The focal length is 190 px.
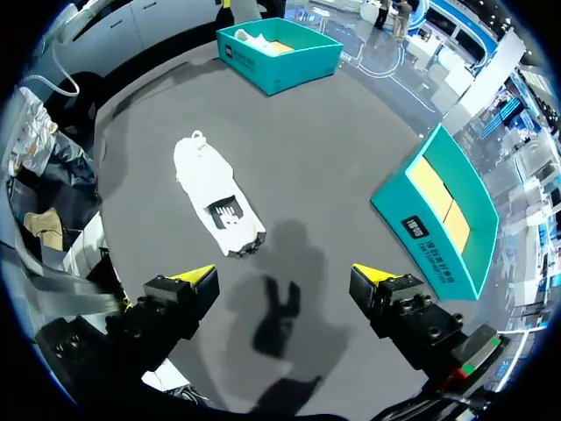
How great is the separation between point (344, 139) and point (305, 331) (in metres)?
0.47

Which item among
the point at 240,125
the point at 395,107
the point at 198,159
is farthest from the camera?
the point at 395,107

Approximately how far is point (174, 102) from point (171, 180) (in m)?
0.31

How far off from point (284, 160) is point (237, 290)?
0.978 ft

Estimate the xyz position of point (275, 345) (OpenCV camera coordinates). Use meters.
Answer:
(-0.017, 0.282, 0.288)

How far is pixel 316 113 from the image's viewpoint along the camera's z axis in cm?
48.0

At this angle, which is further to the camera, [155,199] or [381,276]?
[155,199]

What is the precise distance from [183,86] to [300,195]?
576 mm

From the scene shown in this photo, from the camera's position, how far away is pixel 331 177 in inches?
16.37

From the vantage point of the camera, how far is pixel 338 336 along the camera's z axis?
11.75 inches

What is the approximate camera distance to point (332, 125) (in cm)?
47.0

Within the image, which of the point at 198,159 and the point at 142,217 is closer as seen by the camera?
the point at 198,159

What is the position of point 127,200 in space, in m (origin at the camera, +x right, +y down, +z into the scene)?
(-0.411, -0.005, 0.359)

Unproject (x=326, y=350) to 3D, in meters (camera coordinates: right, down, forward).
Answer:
(0.087, 0.306, 0.286)

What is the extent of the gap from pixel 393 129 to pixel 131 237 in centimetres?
80.8

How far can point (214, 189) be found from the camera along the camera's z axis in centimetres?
29.7

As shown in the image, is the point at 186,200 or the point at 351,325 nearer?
the point at 351,325

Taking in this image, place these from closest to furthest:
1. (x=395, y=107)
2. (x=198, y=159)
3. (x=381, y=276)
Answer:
1. (x=381, y=276)
2. (x=198, y=159)
3. (x=395, y=107)

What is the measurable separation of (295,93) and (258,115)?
15.2 cm

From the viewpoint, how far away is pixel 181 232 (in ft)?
1.15

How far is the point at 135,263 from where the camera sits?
0.31m

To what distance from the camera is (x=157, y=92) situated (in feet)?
1.62

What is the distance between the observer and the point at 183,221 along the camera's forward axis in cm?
35.8
